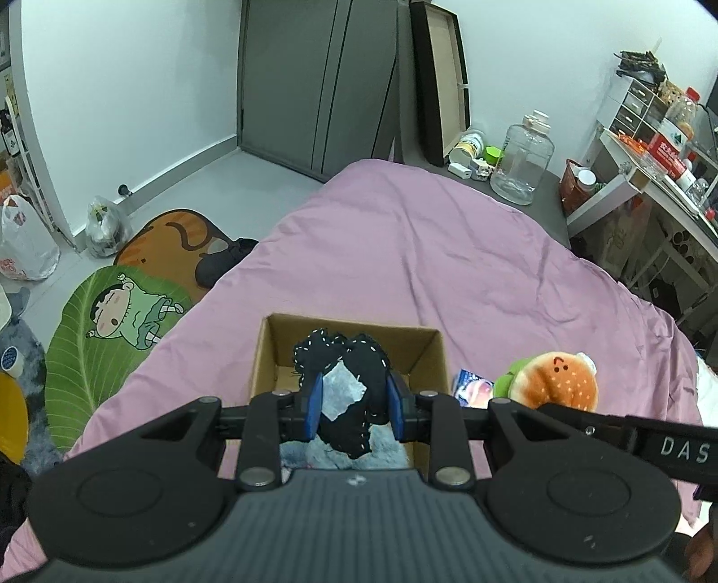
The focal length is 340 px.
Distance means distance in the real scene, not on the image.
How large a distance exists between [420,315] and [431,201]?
0.247 m

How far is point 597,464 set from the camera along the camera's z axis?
0.053 metres

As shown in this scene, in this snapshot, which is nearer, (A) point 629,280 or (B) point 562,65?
(B) point 562,65

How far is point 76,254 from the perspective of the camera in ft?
2.959

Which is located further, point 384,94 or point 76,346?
point 384,94

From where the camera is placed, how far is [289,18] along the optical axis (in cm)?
92.3

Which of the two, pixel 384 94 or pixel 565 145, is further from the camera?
pixel 384 94

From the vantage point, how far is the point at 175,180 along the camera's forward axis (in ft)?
4.006

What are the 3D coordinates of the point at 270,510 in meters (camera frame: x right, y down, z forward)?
(-0.015, 0.038, 0.050)

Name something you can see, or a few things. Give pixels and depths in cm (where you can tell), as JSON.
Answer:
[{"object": "burger plush", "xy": [557, 381], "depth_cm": 14.6}, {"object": "black stitched plush", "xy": [355, 359], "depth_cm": 15.0}, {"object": "open cardboard box", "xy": [269, 354]}, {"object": "small blue packet", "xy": [474, 388], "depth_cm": 33.6}, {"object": "pink bed", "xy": [426, 269], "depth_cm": 45.6}]

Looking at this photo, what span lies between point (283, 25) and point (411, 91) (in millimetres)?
804

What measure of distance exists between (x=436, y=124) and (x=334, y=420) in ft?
2.434

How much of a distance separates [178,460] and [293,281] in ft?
1.185

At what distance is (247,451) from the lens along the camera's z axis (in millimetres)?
68

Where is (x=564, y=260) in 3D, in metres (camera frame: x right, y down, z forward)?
(0.385, -0.073, 0.527)

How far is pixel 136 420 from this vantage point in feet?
0.869

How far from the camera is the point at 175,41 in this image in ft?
2.631

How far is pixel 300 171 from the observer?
1.407 meters
